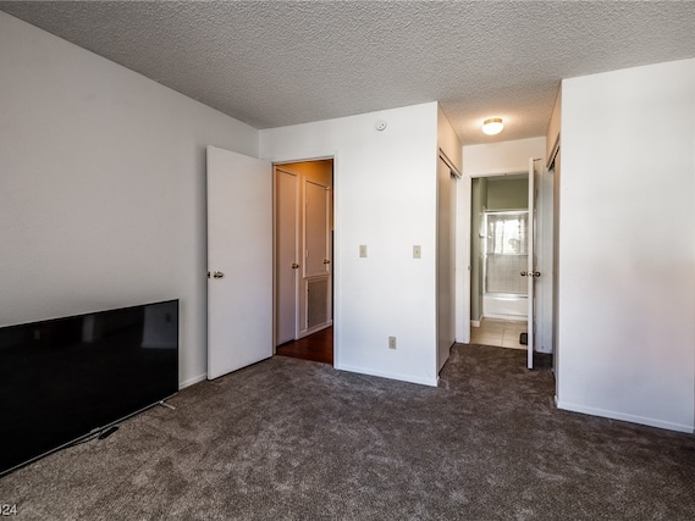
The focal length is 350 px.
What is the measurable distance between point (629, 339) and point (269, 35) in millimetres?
3097

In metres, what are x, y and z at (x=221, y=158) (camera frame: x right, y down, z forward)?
(-1.14, -0.93, 3.11)

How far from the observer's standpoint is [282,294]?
421 cm

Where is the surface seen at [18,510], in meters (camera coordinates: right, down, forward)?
(-1.49, 1.14, 1.54)

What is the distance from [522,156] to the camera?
13.4 ft

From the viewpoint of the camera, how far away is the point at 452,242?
13.6ft

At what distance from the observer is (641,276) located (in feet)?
7.81

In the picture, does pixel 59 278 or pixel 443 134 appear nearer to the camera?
pixel 59 278

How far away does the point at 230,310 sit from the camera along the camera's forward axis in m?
3.22

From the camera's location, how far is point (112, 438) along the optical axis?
6.96 ft

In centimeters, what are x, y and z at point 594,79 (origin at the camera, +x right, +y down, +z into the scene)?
(176, -129, 250)

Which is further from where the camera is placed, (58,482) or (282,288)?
(282,288)

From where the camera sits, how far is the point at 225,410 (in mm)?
2528

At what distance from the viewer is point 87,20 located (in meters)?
1.92

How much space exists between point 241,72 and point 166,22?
2.03 ft

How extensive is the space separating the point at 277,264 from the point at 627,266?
127 inches

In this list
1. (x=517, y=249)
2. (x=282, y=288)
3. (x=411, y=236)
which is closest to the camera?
(x=411, y=236)

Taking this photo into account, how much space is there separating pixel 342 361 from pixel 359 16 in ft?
9.22

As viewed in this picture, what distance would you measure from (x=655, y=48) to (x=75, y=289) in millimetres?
3925

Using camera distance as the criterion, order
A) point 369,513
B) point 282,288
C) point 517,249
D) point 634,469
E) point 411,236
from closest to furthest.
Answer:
point 369,513 < point 634,469 < point 411,236 < point 282,288 < point 517,249

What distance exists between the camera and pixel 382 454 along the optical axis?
2022 mm

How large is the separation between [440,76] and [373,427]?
8.30ft

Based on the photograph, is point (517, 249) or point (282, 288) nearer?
point (282, 288)
